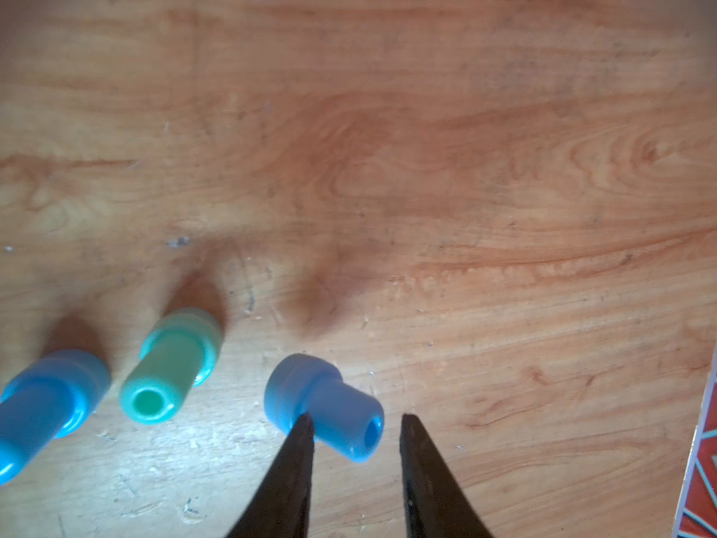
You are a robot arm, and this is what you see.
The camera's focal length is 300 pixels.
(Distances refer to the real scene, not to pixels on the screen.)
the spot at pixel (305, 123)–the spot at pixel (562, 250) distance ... 0.141 m.
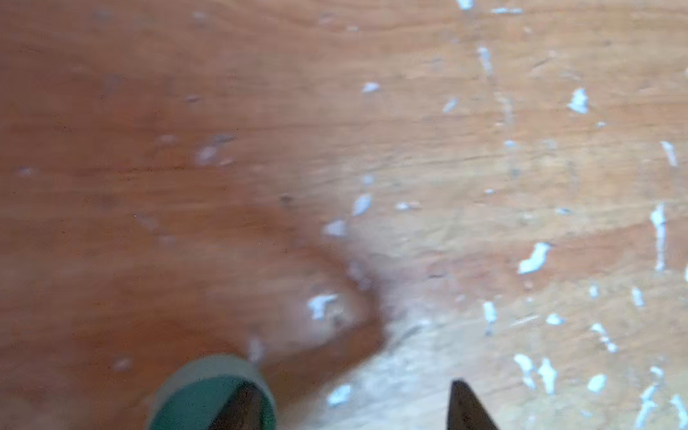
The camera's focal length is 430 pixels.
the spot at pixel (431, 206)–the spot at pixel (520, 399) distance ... 0.065 m.
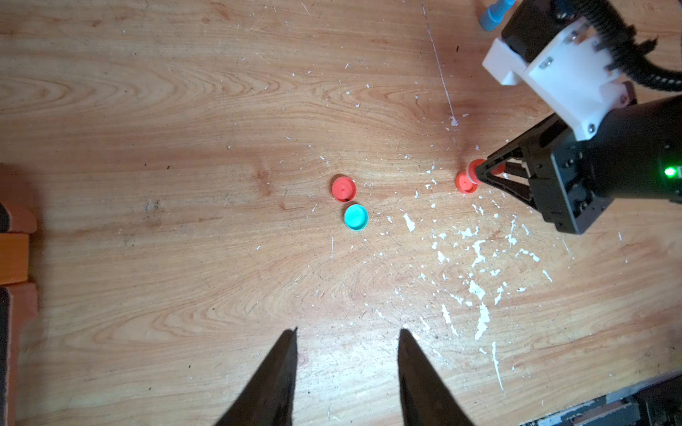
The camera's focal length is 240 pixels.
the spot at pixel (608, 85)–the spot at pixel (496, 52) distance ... 0.073 m.
